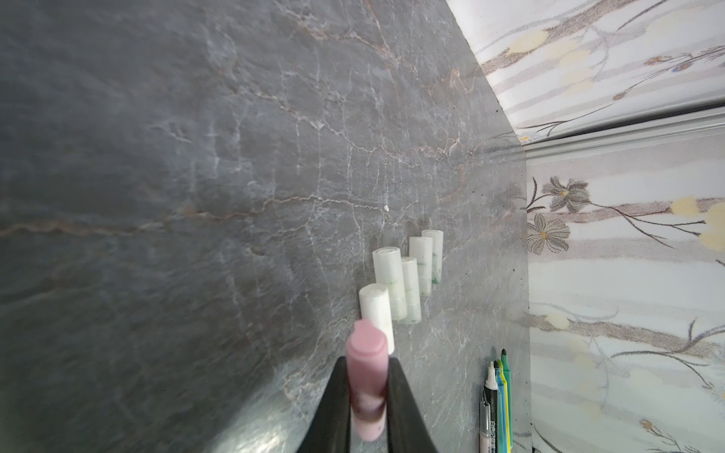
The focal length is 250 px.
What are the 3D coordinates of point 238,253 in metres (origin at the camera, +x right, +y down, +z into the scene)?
(-0.045, 0.009, 0.085)

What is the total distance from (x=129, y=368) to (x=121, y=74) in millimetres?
70

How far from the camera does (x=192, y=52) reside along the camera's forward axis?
0.077 meters

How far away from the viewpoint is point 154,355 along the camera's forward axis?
0.068m

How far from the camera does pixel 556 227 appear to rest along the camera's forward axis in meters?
0.648

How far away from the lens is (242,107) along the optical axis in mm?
88

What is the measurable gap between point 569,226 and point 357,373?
750 millimetres

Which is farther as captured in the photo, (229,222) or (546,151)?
(546,151)

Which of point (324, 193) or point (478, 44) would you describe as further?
point (478, 44)

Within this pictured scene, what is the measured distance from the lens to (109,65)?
0.063 meters

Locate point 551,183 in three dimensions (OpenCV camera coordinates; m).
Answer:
(0.472, -0.099, 0.661)

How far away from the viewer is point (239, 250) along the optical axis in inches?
3.38

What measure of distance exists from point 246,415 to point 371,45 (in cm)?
17.4

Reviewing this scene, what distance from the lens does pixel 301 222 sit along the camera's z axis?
10.6 centimetres

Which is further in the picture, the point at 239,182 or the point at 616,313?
the point at 616,313

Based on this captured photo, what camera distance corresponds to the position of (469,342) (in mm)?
264

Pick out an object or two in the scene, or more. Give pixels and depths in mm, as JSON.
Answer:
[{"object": "pink cap", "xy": [366, 378], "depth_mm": 75}]

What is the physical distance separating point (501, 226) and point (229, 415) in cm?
40.4
